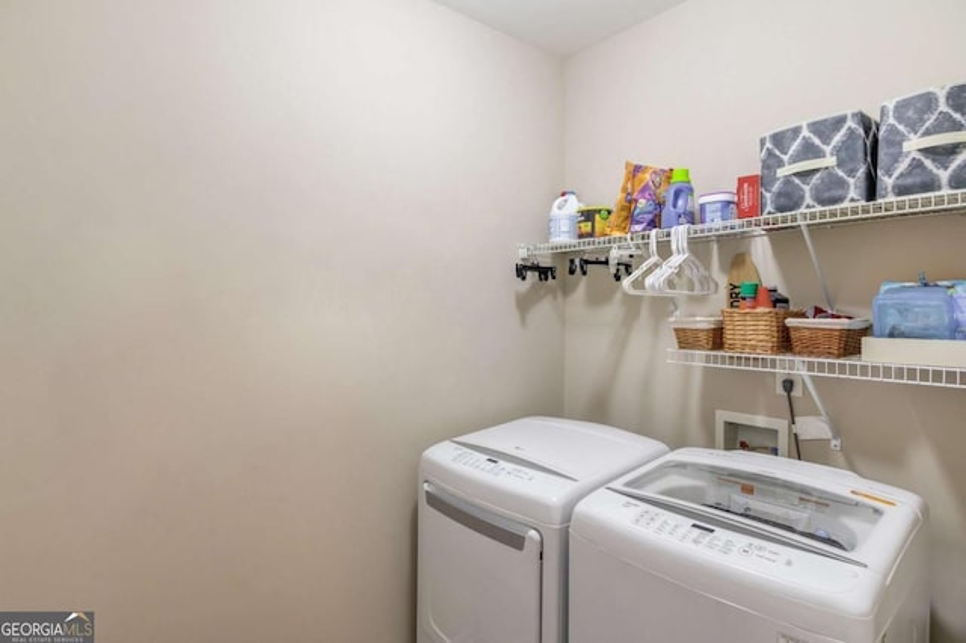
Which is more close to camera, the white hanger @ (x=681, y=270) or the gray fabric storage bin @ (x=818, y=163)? The gray fabric storage bin, by the look of it.
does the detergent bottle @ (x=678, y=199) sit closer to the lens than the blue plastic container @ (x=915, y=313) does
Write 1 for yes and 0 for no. 0
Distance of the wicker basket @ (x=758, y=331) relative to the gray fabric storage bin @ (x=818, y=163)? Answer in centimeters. The distance is about 44.7 cm.
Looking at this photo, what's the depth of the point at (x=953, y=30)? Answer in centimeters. Roughly 152.7 cm from the viewpoint.
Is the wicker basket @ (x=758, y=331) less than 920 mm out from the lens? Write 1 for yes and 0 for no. 0
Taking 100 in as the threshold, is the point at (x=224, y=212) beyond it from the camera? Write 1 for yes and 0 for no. 0
